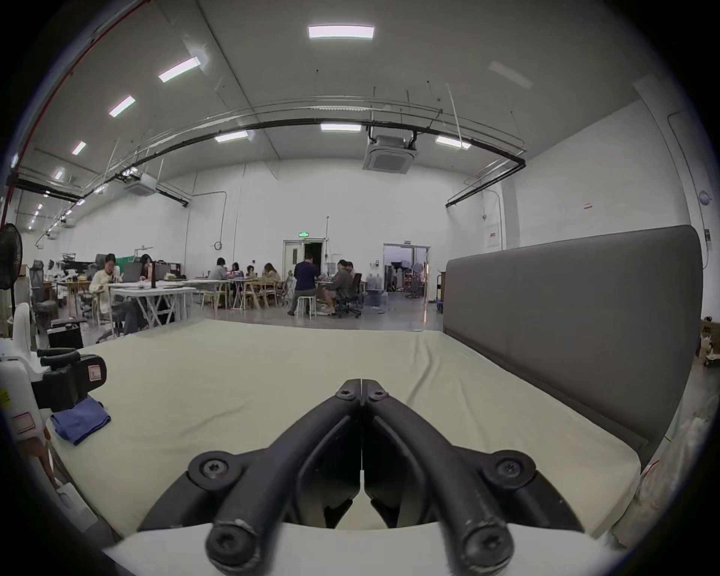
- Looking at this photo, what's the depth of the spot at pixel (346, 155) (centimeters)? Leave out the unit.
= 675.8
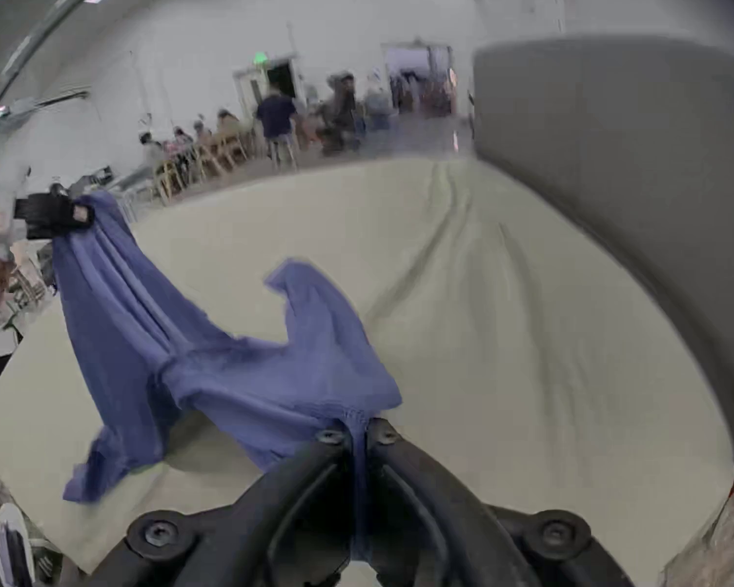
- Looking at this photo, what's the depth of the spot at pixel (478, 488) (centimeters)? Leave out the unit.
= 22.8
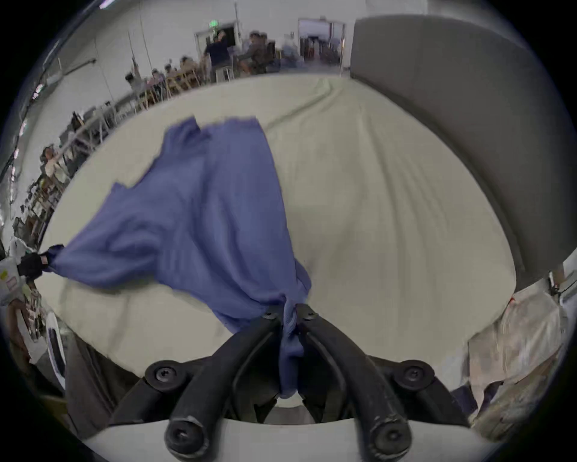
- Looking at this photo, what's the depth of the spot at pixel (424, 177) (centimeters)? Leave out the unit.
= 25.7
